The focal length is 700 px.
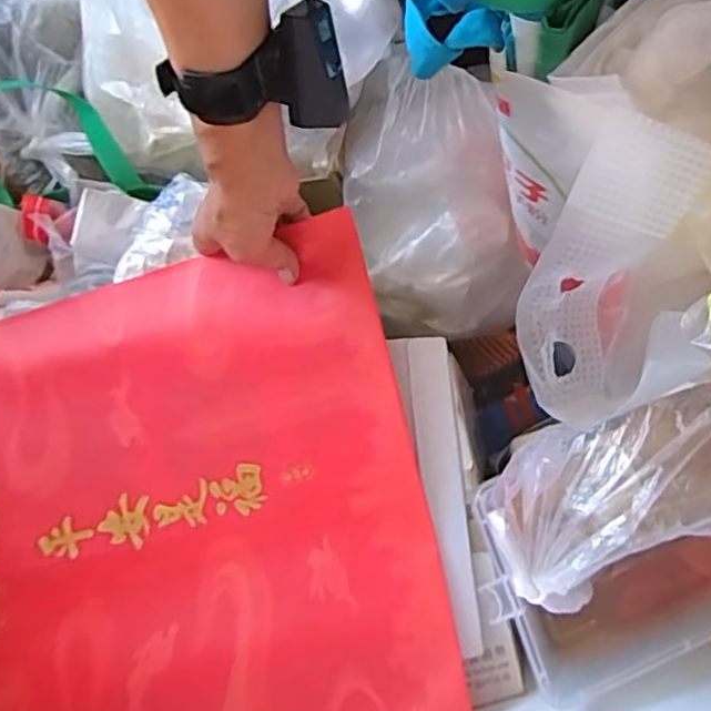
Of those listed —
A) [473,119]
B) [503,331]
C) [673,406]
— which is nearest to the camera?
[673,406]

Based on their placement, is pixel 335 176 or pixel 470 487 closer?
pixel 470 487

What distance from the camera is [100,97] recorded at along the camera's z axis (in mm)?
734

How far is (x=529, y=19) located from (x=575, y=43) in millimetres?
33

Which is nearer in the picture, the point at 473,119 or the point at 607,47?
the point at 607,47

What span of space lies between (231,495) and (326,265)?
0.610 feet

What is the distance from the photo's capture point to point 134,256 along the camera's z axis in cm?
63.2

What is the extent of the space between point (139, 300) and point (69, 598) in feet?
0.732

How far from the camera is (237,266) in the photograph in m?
0.576

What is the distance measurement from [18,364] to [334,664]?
34.9cm

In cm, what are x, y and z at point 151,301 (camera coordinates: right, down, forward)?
(-16.0, -4.8, 59.9)

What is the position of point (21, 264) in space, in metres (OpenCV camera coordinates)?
(-0.330, -0.098, 0.764)

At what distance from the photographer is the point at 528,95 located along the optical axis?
41.5cm

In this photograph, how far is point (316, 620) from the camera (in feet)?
1.757

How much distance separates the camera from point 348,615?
1.733 feet

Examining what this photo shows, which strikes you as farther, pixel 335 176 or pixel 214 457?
pixel 335 176

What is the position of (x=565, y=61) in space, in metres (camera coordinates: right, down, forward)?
(0.127, -0.178, 0.389)

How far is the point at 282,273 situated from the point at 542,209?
0.680ft

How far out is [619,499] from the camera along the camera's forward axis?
364mm

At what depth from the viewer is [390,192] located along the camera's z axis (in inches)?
29.39

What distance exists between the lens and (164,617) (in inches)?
22.20

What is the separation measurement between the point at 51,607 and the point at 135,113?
44.3 cm

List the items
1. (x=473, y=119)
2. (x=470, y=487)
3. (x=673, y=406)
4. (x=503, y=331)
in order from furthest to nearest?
(x=503, y=331) → (x=473, y=119) → (x=470, y=487) → (x=673, y=406)
